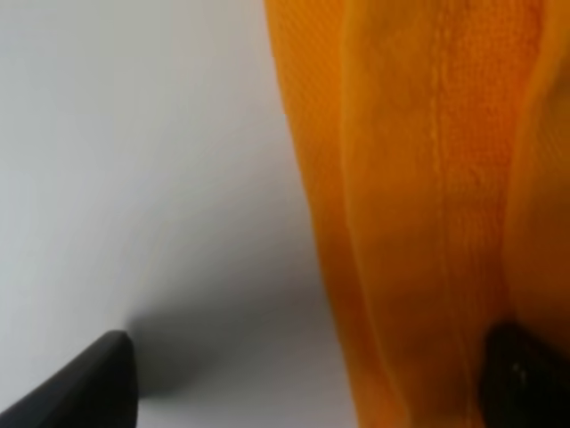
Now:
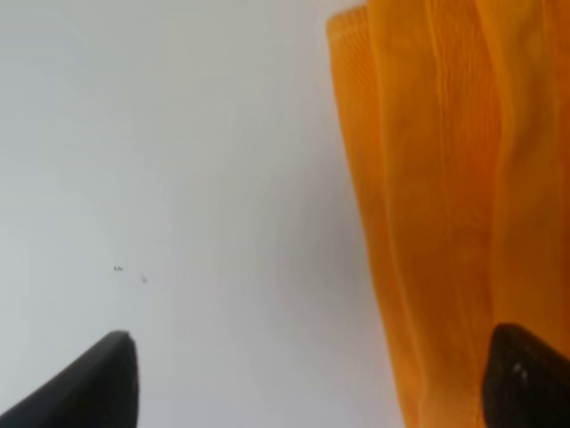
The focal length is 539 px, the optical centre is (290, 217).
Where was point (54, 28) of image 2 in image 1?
out of view
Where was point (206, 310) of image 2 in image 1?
[82, 294]
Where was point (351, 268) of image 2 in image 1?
[295, 235]
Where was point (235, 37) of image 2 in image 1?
out of view
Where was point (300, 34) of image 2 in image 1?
out of view
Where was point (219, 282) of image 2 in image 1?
[100, 253]
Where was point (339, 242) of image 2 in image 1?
[278, 196]
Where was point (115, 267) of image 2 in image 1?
out of view
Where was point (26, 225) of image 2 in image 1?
out of view
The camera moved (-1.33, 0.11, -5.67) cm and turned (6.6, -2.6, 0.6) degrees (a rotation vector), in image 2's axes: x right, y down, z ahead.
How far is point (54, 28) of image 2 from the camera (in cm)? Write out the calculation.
Match in image 1: out of view, so can't triangulate
Depth by eye ~ 15.9 cm
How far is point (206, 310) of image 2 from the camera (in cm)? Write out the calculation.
Match in image 1: (82, 294)
Lens distortion: small
Without the rotation = (82, 294) rotated by (-6.6, 2.6, -0.6) degrees = (106, 359)
Parallax in x = 106 - 206 = -100 px
Pixels from centre = 106 - 290 = -184 px
Depth = (focal length * move right - pixels from centre * move ahead) / parallax = (539 * (-1.33) - (-184) * (-5.67)) / (-100) = (-716.87 - 1043.28) / (-100) = -1760.15 / (-100) = 17.6 cm
